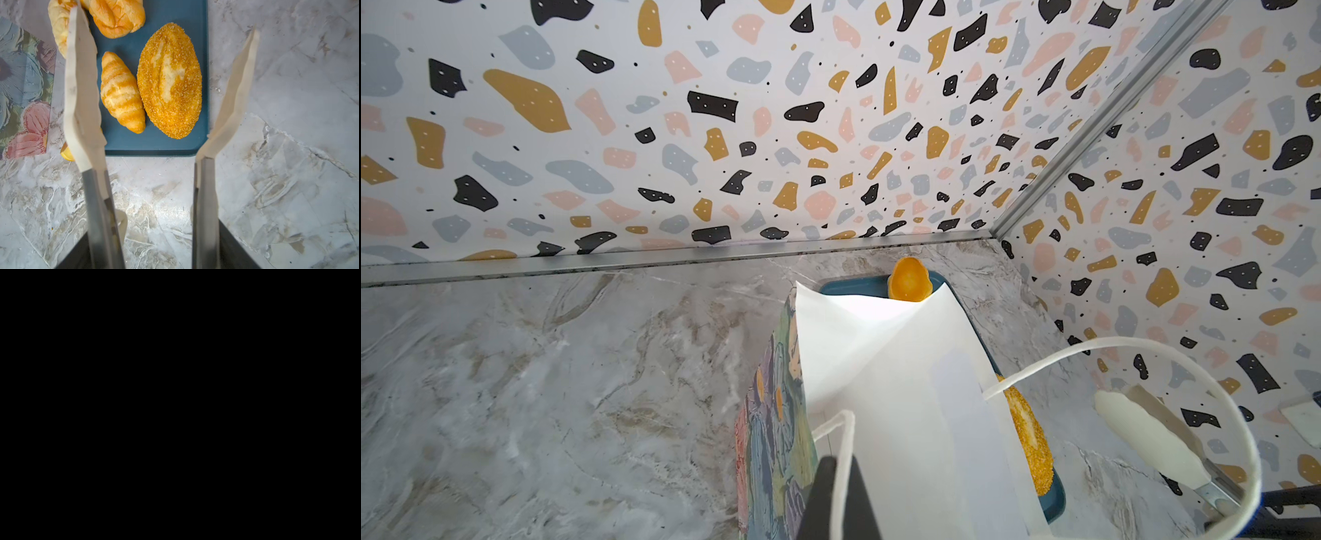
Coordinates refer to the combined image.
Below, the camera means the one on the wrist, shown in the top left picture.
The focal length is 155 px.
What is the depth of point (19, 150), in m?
0.267
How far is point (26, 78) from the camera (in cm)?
27.1
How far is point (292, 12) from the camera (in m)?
0.242
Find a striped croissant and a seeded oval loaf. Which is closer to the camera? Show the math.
Striped croissant: pixel (122, 94), depth ≈ 24.3 cm
Seeded oval loaf: pixel (169, 81), depth ≈ 21.6 cm
Depths: 21.6 < 24.3
Closer: seeded oval loaf
